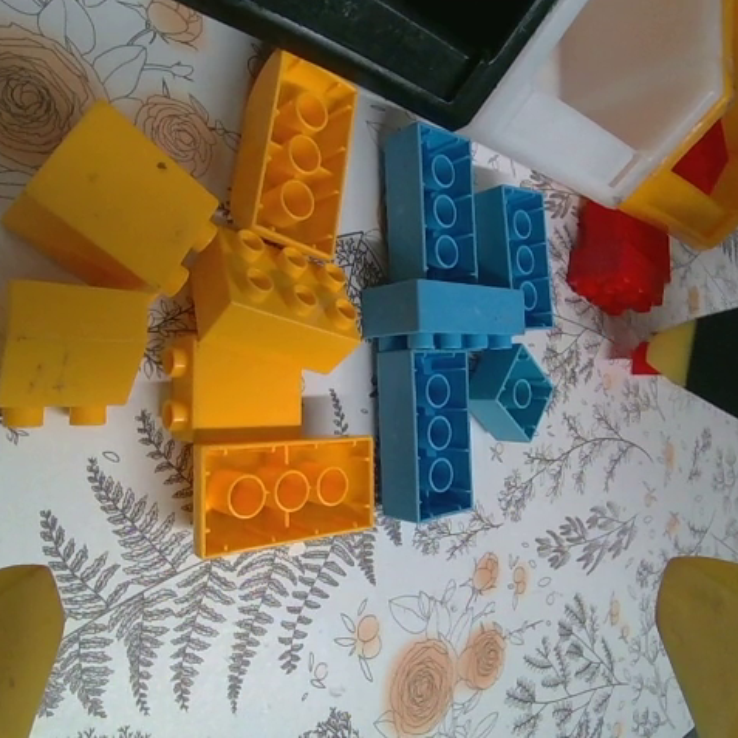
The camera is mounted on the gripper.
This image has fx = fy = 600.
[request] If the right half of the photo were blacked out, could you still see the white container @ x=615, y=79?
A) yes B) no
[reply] B)
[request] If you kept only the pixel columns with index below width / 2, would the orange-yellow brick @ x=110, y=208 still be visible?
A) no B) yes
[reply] B)
